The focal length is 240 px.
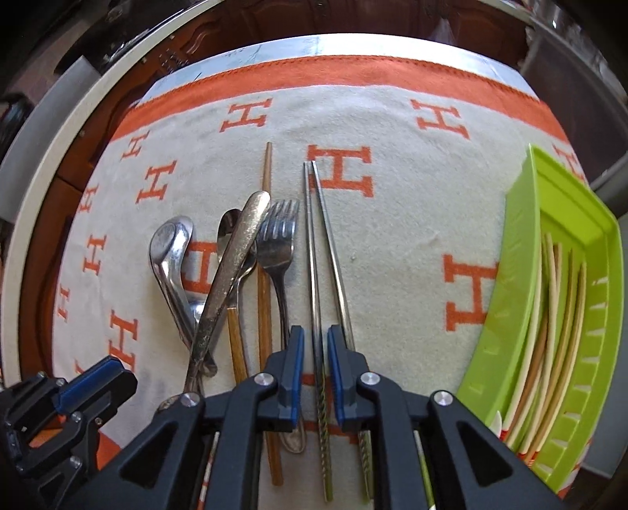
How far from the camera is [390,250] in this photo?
13.4 cm

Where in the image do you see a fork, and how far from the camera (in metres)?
(277, 243), 0.127 metres

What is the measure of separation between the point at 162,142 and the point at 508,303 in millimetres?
331

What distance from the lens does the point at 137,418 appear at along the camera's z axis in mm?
132

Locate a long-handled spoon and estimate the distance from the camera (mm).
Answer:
(236, 267), 133 mm

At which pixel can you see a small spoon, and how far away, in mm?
(228, 232), 142 mm

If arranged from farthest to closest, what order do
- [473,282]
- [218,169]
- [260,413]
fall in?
[218,169]
[473,282]
[260,413]

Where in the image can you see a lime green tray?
(522, 275)

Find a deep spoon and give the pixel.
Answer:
[169, 251]

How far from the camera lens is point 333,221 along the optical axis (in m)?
0.144

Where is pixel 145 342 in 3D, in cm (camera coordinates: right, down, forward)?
(-13.1, 5.6, 14.6)

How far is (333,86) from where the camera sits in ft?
0.584

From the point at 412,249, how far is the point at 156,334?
0.186m

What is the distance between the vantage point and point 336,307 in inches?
5.18

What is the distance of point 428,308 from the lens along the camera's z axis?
123 mm

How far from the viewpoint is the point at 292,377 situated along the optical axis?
0.080 m

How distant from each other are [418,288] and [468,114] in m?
0.175

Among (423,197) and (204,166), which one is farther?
(204,166)

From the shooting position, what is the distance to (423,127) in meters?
0.153

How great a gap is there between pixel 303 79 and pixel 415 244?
0.202m

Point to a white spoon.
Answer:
(495, 426)

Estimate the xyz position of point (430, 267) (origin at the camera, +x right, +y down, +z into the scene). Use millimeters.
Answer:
(67, -2, 128)

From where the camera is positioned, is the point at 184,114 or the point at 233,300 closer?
the point at 233,300
